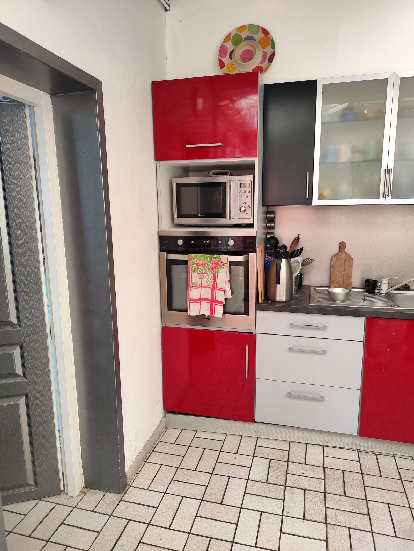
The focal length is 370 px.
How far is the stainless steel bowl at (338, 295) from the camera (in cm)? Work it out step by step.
Endpoints: (327, 290), (350, 291)
Actual span ≈ 14.0 cm
Span in the image = √((350 − 327)² + (291 − 290)²) = 23 px
Depth = focal length × actual span ÷ span in the image = 370 × 14.0 ÷ 23 = 225.2 cm
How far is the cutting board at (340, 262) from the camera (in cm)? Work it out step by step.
Endpoints: (342, 241), (341, 287)
Actual span ≈ 31.6 cm
Span in the image = √((342 − 341)² + (287 − 241)²) = 46 px
Depth = focal length × actual span ÷ span in the image = 370 × 31.6 ÷ 46 = 254.2 cm
